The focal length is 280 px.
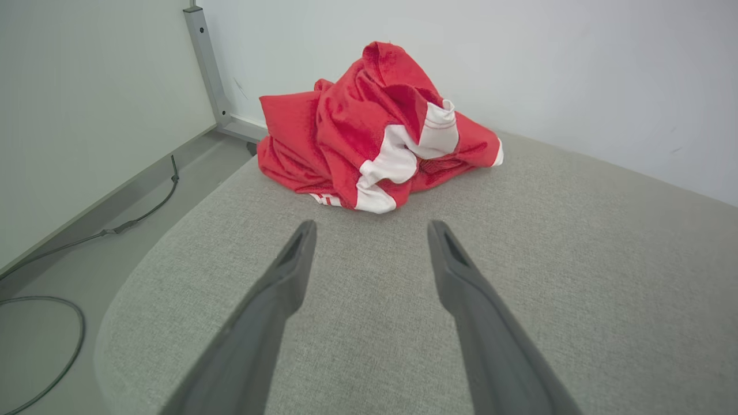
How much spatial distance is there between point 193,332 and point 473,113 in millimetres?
598

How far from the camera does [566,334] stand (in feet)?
0.693

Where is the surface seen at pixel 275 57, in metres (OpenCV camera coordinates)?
(-0.224, -0.353, 0.687)

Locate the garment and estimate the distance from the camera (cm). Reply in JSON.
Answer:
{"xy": [374, 127], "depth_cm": 23.3}

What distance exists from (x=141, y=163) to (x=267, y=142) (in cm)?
56.8

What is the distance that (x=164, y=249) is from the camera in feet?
0.804

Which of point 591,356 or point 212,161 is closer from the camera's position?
point 591,356

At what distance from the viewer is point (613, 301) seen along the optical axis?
0.229 meters

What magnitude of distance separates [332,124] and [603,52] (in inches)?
19.93

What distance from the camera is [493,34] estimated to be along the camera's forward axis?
494 mm

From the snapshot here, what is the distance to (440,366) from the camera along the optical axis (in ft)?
0.650

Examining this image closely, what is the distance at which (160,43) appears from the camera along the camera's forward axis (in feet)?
1.933

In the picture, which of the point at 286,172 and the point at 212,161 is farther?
the point at 212,161

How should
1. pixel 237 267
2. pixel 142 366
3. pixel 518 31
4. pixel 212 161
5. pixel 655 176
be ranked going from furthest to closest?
pixel 212 161
pixel 655 176
pixel 518 31
pixel 237 267
pixel 142 366

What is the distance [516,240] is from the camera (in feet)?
0.868

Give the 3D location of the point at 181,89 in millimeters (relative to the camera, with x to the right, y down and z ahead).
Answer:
(-453, -271, 677)

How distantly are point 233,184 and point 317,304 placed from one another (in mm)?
168

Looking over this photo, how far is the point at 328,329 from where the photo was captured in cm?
21.1
